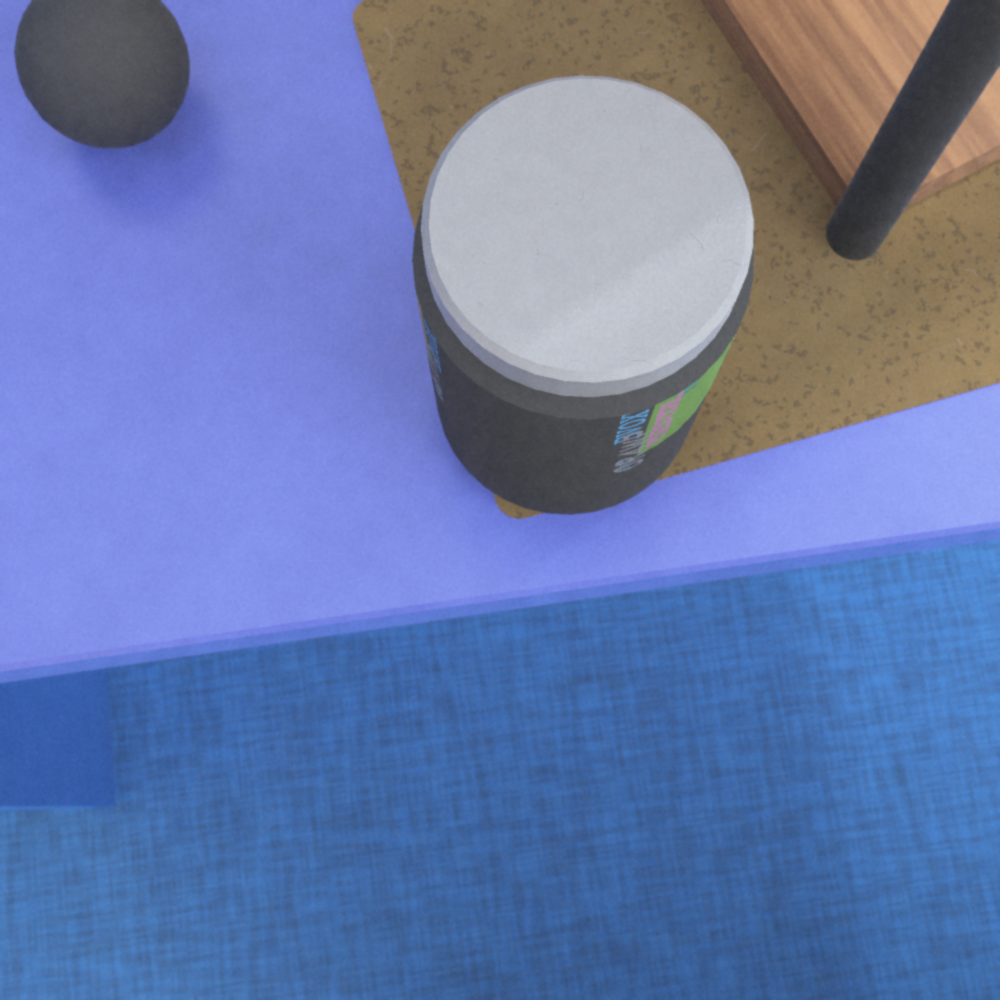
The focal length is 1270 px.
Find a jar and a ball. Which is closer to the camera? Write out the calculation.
Jar: pixel (579, 287), depth ~ 30.0 cm
Ball: pixel (103, 68), depth ~ 40.7 cm
Compare the depths: 30.0 < 40.7
Closer: jar
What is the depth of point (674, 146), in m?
0.308
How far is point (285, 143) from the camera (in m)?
0.456
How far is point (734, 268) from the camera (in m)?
0.300
